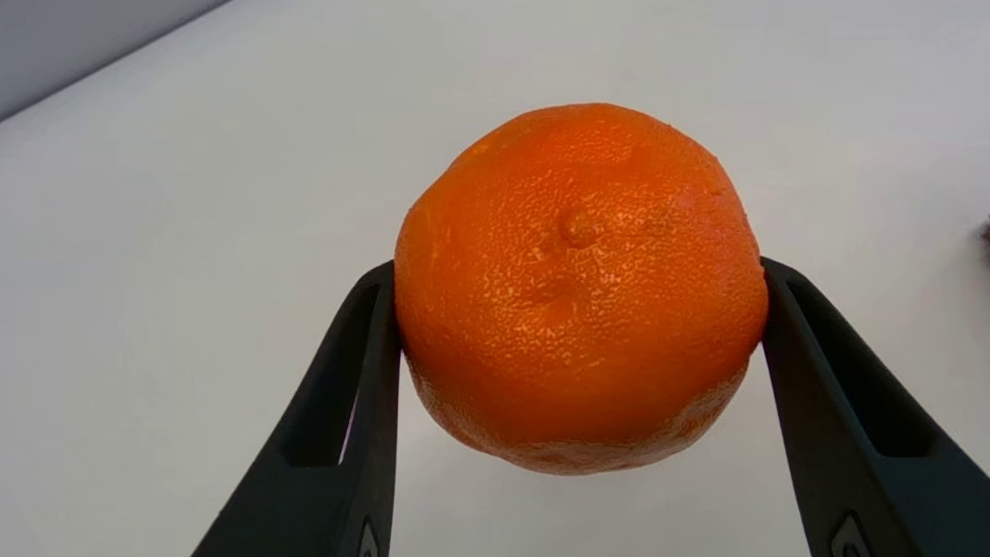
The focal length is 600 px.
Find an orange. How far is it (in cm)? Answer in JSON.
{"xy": [583, 290], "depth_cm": 8.8}
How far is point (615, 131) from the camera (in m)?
0.102
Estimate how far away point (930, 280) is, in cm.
28.7
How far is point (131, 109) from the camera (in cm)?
33.3
